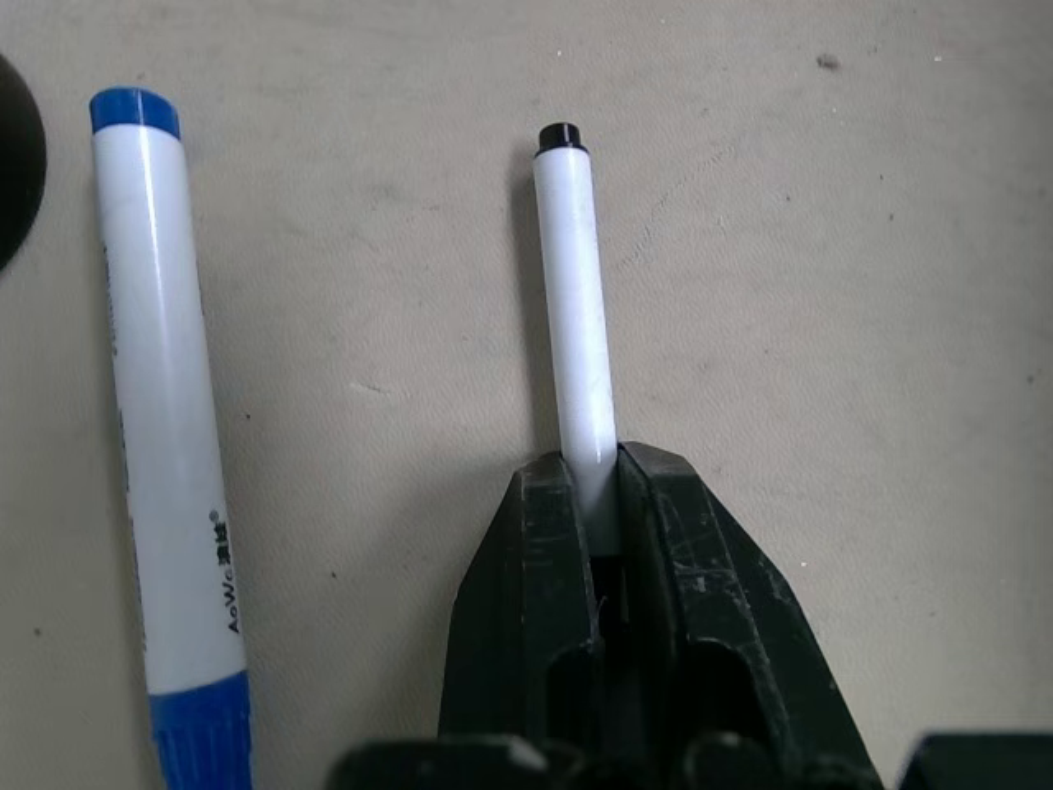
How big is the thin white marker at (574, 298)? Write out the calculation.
Physical size ≈ 6.8 cm
Endpoints: (557, 124), (600, 556)
Size in pixels = √((600 − 557)² + (556 − 124)²) = 434 px
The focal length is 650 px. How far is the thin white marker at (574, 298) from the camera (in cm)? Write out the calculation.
Depth = focal length × physical size / size in pixels = 650 × 6.8 / 434 = 10.2 cm
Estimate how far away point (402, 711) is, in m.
0.09
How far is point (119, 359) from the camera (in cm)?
8.5
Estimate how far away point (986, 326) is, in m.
0.11
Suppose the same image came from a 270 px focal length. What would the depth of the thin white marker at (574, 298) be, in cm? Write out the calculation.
Depth = focal length × physical size / size in pixels = 270 × 6.8 / 434 = 4.2 cm
